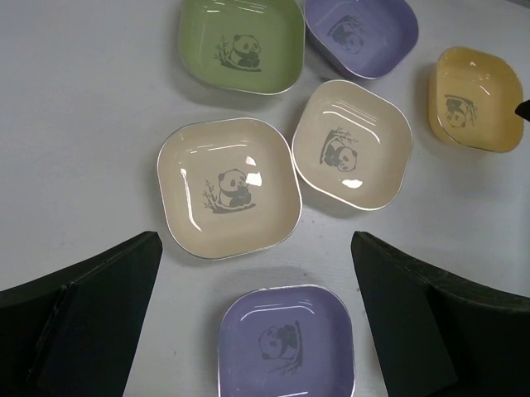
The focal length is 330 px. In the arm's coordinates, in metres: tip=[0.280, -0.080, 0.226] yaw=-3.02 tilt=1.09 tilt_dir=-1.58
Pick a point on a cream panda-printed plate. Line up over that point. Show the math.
Cream panda-printed plate: at (230, 190)
Spot straight below the gripper: (218, 253)
Gap right in the image ≈ 0.014 m
Gap up in the image ≈ 0.071 m
Image right, in the arm's axes = (cos(yaw), sin(yaw)) = (cos(-3.02), sin(-3.02)) = (-0.993, -0.121)
Image up, in the arm's axes = (-sin(yaw), cos(yaw)) = (0.121, -0.993)
Move = gap right · image right + gap up · image up = 0.014 · (-0.993, -0.121) + 0.071 · (0.121, -0.993) = (-0.005, -0.072) m
New position = tip + move = (0.280, -0.080) + (-0.005, -0.072) = (0.275, -0.152) m
Distance to move = √((-0.005)² + (-0.072)²) = 0.072 m
Lined up already (within 0.02 m)? 0.072 ≥ 0.02, so no
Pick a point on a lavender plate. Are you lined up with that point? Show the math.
Lavender plate: at (286, 339)
Spot straight below the gripper: (218, 253)
Gap right in the image ≈ 0.077 m
Gap up in the image ≈ -0.094 m
Image right, in the arm's axes = (cos(yaw), sin(yaw)) = (cos(-3.02), sin(-3.02)) = (-0.993, -0.121)
Image up, in the arm's axes = (-sin(yaw), cos(yaw)) = (0.121, -0.993)
Move = gap right · image right + gap up · image up = 0.077 · (-0.993, -0.121) + (-0.094) · (0.121, -0.993) = (-0.088, 0.084) m
New position = tip + move = (0.280, -0.080) + (-0.088, 0.084) = (0.192, 0.004) m
Distance to move = √((-0.088)² + 0.084²) = 0.122 m
Lined up (within 0.02 m)? 0.122 ≥ 0.02, so no
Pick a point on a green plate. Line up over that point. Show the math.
Green plate: at (242, 45)
Spot straight below the gripper: (218, 253)
Gap right in the image ≈ 0.025 m
Gap up in the image ≈ 0.252 m
Image right, in the arm's axes = (cos(yaw), sin(yaw)) = (cos(-3.02), sin(-3.02)) = (-0.993, -0.121)
Image up, in the arm's axes = (-sin(yaw), cos(yaw)) = (0.121, -0.993)
Move = gap right · image right + gap up · image up = 0.025 · (-0.993, -0.121) + 0.252 · (0.121, -0.993) = (0.006, -0.253) m
New position = tip + move = (0.280, -0.080) + (0.006, -0.253) = (0.286, -0.333) m
Distance to move = √(0.006² + (-0.253)²) = 0.253 m
Lined up already (within 0.02 m)? 0.253 ≥ 0.02, so no
